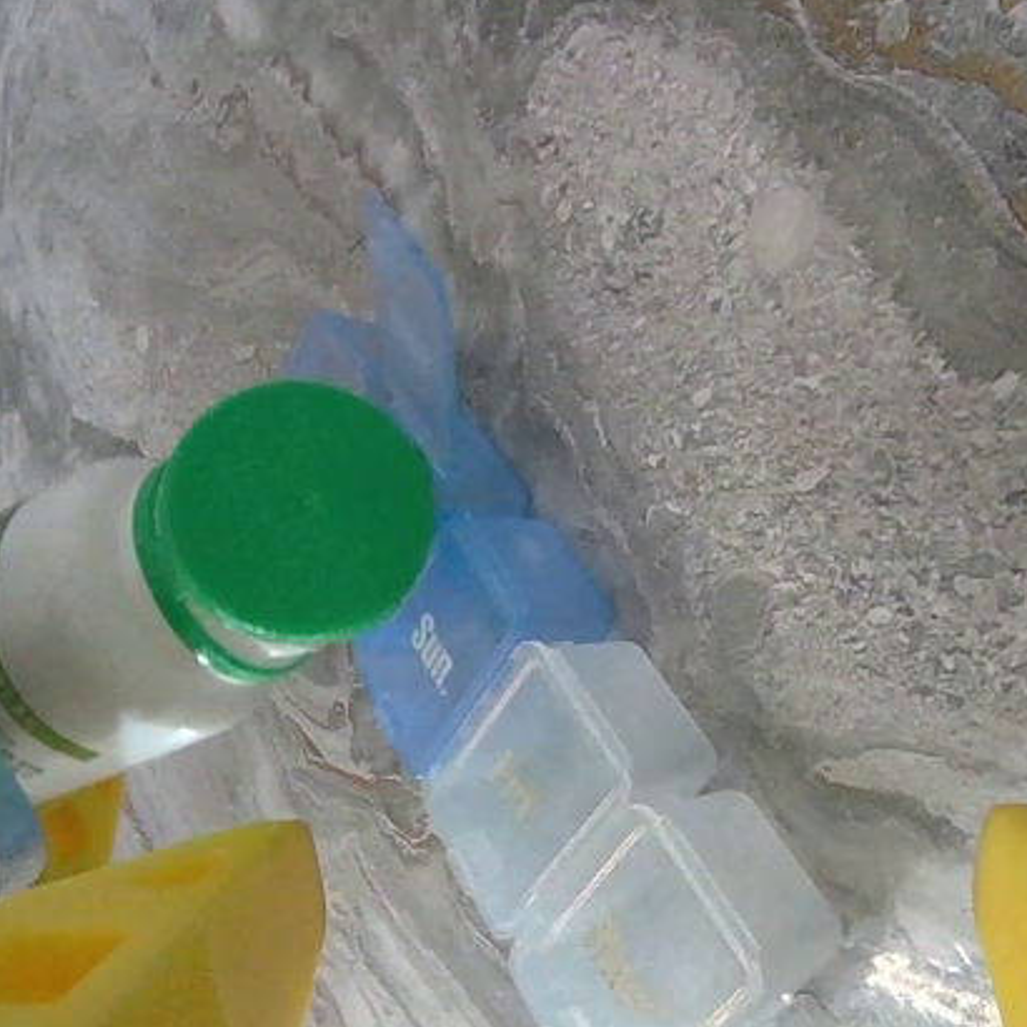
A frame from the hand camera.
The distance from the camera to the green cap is 0.128 m.
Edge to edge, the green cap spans 0.044 m.
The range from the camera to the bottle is 0.142 m.
